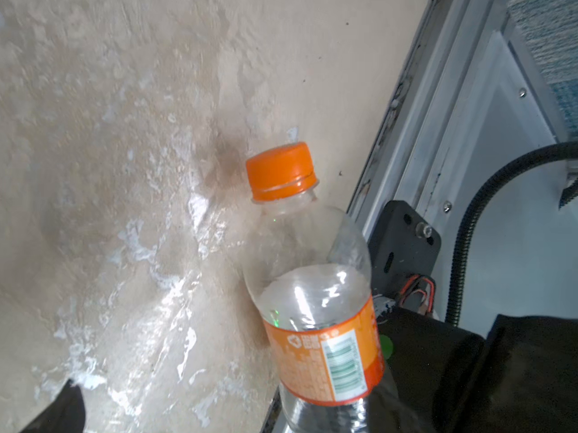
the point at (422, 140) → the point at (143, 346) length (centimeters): 25.1
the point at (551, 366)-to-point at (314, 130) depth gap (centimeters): 5.7
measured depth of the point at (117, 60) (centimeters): 12.4
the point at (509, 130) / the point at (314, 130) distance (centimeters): 25.1
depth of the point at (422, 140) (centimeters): 27.3
